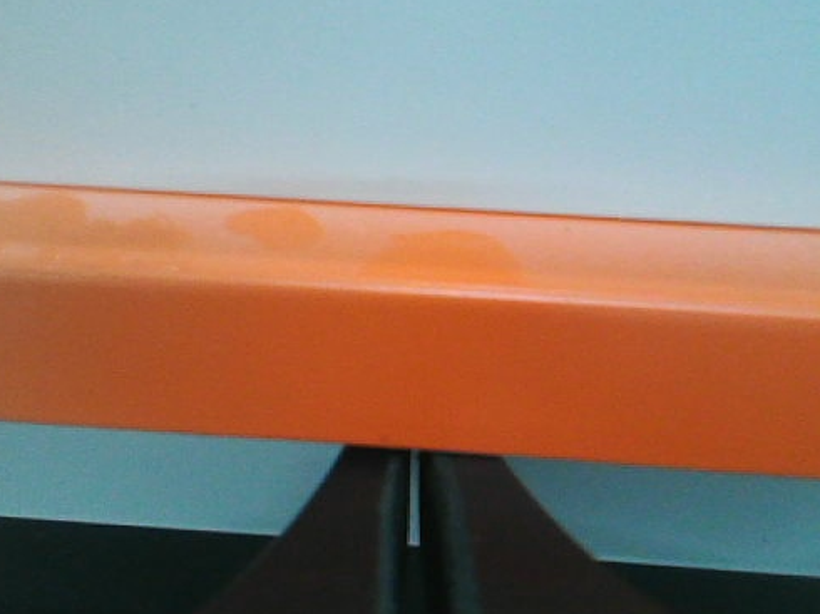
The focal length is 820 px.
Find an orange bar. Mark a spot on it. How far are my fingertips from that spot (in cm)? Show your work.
Where the fingertips would meet: at (409, 455), depth ≈ 12.0 cm
Orange bar: at (407, 360), depth ≈ 9.6 cm
Ahead = object depth − fingertip depth = 9.6 − 12.0 = -2.4 cm
Right of the fingertips ≈ 0.0 cm
Down from the fingertips ≈ -1.7 cm
Total distance = √(ahead² + right² + down²) = √((-2.4)² + 0.0² + (-1.7)²) = 2.9 cm
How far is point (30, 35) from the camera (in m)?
0.104
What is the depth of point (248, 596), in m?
0.069
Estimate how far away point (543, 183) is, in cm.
10.8
